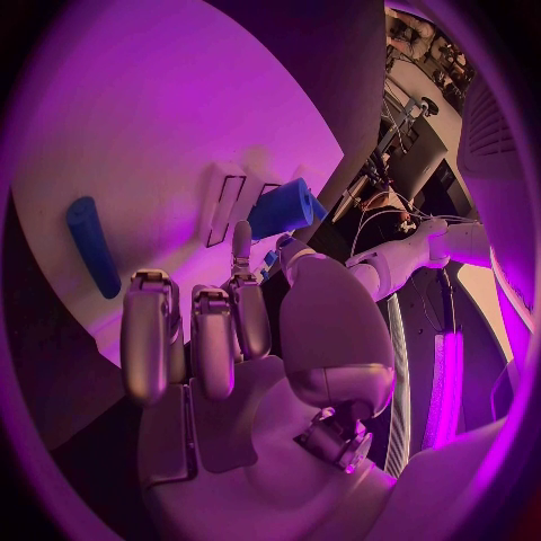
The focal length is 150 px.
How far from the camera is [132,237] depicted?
2.77 inches

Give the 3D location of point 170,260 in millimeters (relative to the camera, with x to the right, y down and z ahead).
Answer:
(-81, -6, 112)

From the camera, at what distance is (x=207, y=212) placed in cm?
10.5

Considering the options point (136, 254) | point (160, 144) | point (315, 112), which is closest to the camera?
point (160, 144)

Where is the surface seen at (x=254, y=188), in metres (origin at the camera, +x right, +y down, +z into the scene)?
(-0.010, -0.050, 0.110)

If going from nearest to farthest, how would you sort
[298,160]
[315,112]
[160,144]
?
[160,144] < [315,112] < [298,160]

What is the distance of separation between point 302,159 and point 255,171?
3.37 inches

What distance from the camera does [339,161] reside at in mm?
262

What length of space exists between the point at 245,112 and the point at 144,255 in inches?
4.01

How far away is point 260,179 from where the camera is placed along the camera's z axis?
0.356 ft

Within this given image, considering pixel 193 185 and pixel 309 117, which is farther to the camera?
pixel 309 117

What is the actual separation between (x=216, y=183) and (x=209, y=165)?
0.011m

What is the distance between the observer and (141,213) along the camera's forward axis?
0.221 ft

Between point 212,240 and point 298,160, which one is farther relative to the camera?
point 298,160

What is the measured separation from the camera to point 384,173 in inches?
21.65

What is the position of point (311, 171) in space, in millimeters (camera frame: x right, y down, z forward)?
(63, -111, 191)

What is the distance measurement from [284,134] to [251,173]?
4.6 cm

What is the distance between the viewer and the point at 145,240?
8.1 cm

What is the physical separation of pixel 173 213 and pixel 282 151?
0.106 meters

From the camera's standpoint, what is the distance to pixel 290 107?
93 mm

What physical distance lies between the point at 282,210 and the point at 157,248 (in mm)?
96

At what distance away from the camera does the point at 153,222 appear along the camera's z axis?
0.078 metres

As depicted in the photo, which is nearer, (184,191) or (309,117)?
(184,191)
